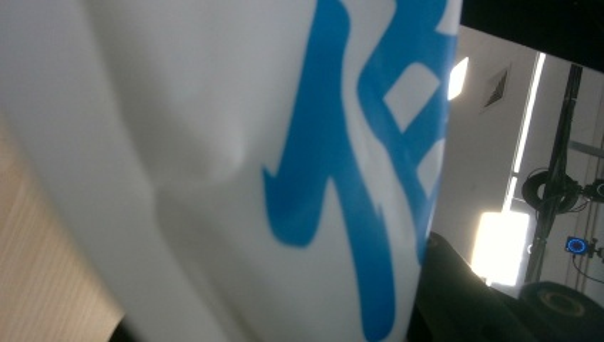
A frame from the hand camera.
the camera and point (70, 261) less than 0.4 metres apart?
Yes
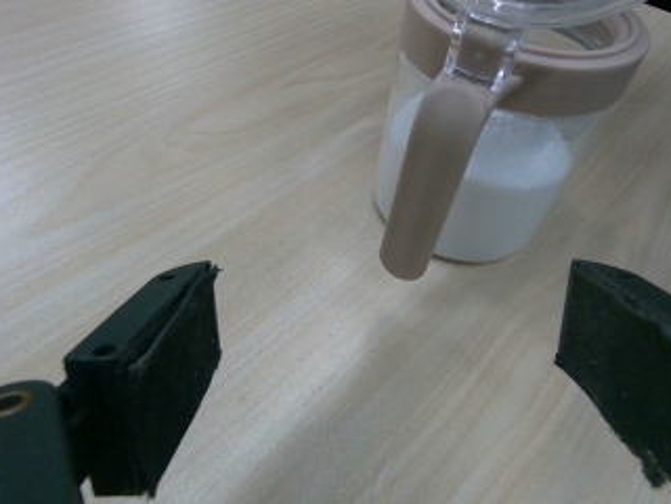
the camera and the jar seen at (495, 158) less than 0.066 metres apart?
No
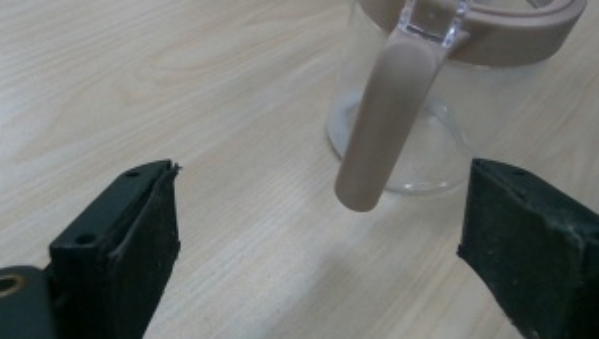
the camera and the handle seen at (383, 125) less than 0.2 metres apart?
Yes
